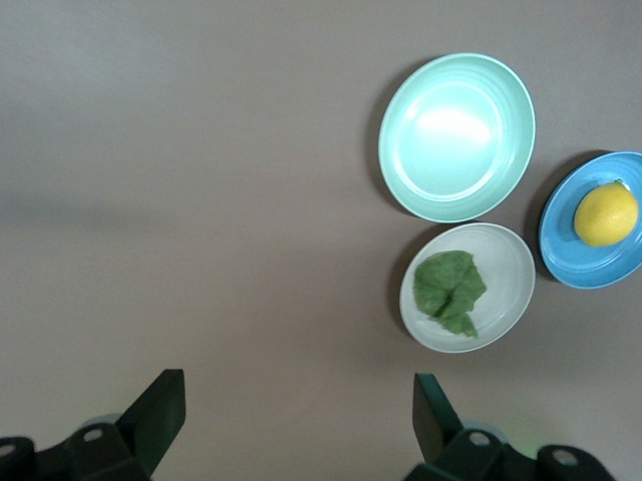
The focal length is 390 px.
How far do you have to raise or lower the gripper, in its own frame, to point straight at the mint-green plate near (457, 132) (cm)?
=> Up: 17.3 centimeters
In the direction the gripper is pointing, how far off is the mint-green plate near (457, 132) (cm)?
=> 33.4 centimeters
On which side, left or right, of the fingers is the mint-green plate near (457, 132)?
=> Right
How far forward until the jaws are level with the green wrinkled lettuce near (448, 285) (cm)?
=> 37.0 centimeters
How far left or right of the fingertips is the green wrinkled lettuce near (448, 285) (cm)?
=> Right: 18.1 centimeters
